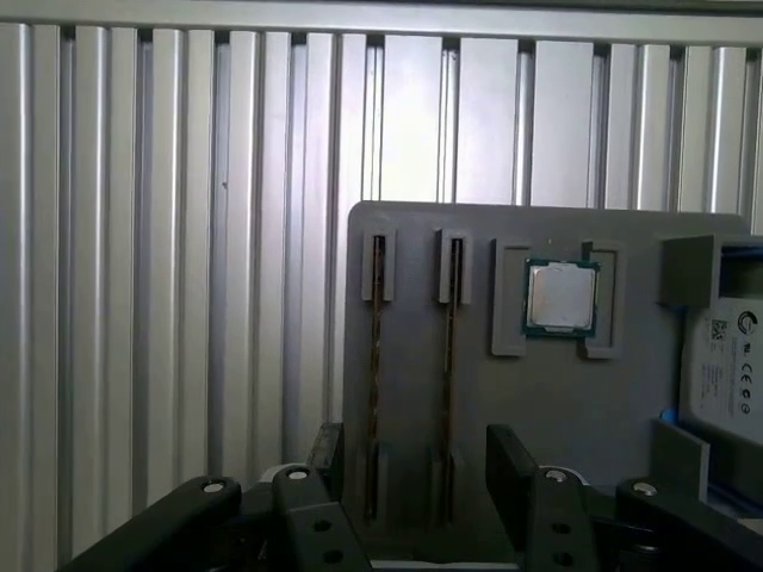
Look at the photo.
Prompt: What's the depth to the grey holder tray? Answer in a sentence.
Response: The grey holder tray has a depth from the camera of 24.0 cm.

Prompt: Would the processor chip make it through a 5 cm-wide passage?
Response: Yes.

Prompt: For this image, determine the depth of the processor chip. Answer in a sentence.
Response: In this image, the depth of the processor chip is roughly 22.7 cm.

